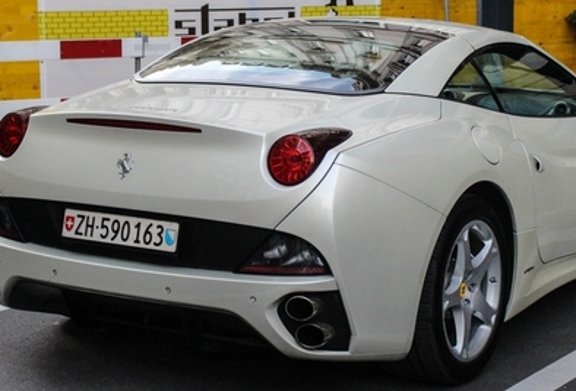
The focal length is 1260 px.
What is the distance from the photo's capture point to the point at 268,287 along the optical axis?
4.46m

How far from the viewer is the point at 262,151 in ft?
14.9

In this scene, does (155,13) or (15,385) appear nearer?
(15,385)

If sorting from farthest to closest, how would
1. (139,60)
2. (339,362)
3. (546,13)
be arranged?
(546,13) > (139,60) > (339,362)

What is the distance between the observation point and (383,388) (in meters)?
5.08

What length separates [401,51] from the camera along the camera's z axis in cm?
549

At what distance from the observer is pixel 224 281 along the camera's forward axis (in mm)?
4505

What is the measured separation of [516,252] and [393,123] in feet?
3.12

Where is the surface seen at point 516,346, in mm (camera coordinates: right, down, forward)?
(1038, 684, 5708)

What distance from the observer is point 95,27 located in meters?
12.3

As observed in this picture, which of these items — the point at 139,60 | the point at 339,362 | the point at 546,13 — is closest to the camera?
the point at 339,362

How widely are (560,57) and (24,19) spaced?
705 cm

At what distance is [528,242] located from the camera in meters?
5.54

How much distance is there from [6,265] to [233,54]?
141 cm

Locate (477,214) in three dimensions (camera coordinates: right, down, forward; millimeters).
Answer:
(766, 77, 5084)

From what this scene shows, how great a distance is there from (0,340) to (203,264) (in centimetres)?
162

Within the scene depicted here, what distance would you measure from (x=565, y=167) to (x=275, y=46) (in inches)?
57.8

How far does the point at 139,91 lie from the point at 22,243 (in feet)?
2.70

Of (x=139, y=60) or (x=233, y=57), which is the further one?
(x=139, y=60)

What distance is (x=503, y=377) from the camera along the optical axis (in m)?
5.26

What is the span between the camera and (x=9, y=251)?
5.04 m

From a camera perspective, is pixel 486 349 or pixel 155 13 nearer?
pixel 486 349

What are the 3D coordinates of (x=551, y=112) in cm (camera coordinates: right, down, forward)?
(128, -40, 606)
